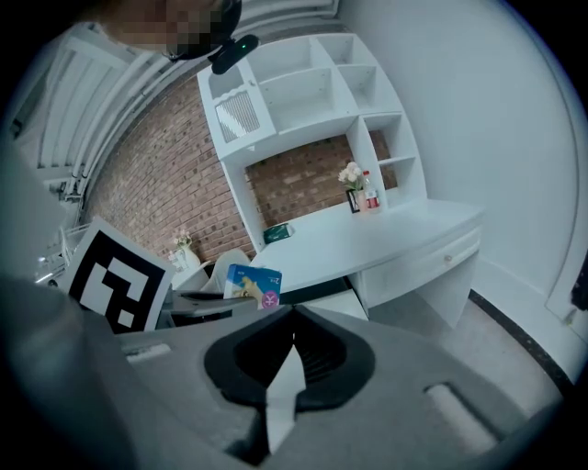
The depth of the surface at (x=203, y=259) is 1.09 m.
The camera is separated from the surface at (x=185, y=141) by 0.83 m.
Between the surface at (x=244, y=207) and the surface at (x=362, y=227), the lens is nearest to the surface at (x=362, y=227).
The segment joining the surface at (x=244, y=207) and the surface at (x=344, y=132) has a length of 0.77 m.
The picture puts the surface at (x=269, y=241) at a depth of 0.84 m.
